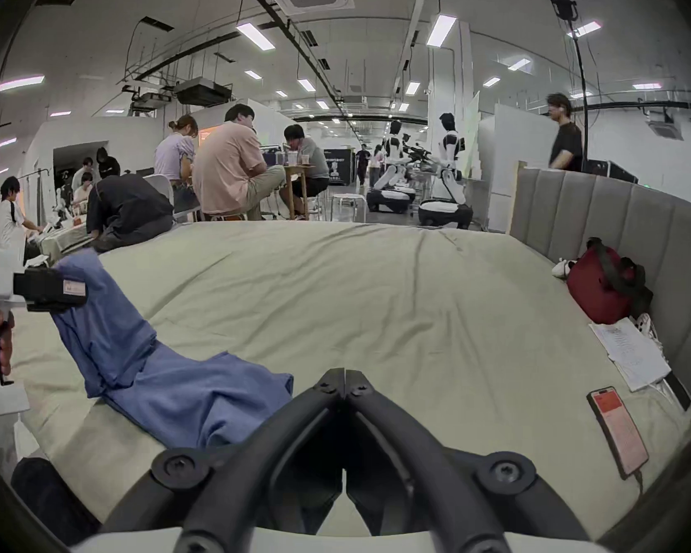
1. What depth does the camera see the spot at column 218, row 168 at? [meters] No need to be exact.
1.22 meters
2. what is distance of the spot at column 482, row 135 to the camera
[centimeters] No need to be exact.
262 centimeters
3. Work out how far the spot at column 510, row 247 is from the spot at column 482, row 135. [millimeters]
2959 millimeters
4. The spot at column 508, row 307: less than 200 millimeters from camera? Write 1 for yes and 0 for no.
0
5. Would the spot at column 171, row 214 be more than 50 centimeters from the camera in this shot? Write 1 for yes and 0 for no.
1
